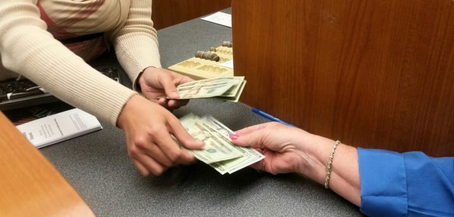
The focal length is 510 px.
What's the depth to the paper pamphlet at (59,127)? The paper pamphlet at (59,127) has a depth from the camera of 81.4 centimeters.
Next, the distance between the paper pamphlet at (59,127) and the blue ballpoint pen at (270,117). As the crow flies, the paper pamphlet at (59,127) to the blue ballpoint pen at (270,117) is 33.8 centimeters.
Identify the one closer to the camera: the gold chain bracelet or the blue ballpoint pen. In the depth comparison of the gold chain bracelet and the blue ballpoint pen, the closer one is the gold chain bracelet.
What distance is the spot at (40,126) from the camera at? Relative to the camera, the spot at (40,126) sits at a depth of 81.5 centimeters.
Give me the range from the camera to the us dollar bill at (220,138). The camera's distance to the us dollar bill at (220,138) comes out to 72.0 centimeters.
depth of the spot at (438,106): In this image, the depth of the spot at (438,106) is roughly 62.0 centimeters.
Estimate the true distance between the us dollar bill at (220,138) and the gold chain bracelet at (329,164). The gold chain bracelet at (329,164) lies at a distance from the us dollar bill at (220,138) of about 16.0 centimeters.
